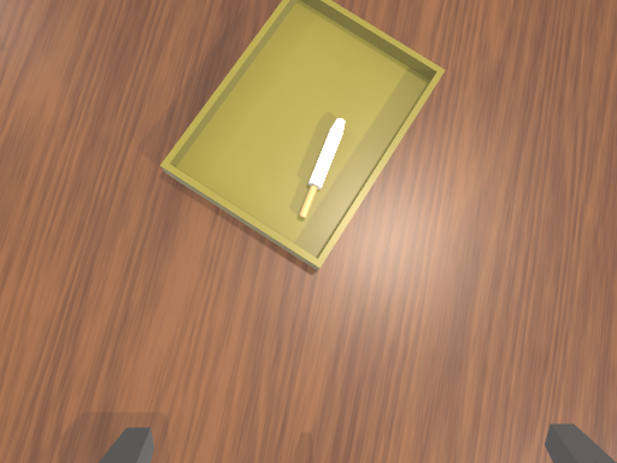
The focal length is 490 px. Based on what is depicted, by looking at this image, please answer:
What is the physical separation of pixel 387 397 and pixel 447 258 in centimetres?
7.8

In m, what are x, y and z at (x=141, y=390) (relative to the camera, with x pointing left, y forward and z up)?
(0.081, 0.239, -0.077)

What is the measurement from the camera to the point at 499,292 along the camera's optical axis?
0.259m

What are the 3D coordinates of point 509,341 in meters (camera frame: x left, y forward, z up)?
(-0.104, 0.255, -0.057)

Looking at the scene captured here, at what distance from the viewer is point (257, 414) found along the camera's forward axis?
24.1 cm

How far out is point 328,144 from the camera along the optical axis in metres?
0.257

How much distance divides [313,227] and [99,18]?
0.166 meters

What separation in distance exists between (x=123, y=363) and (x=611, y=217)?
269 millimetres

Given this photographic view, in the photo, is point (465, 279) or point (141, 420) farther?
point (465, 279)

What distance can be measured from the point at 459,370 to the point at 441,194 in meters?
0.092

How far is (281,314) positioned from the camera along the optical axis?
0.250 metres

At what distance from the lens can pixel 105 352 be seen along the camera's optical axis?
0.791 ft

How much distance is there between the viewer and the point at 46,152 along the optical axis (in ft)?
0.844

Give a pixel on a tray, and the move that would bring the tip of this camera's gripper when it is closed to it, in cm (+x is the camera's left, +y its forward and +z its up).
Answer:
[293, 121], offset (1.6, 17.4, 9.8)

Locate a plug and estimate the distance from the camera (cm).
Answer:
(323,164), 25.5 cm

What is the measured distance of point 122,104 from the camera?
0.265 m

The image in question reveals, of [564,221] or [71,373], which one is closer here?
[71,373]

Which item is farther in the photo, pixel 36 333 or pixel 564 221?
pixel 564 221

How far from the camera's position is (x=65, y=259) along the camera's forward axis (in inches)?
9.76
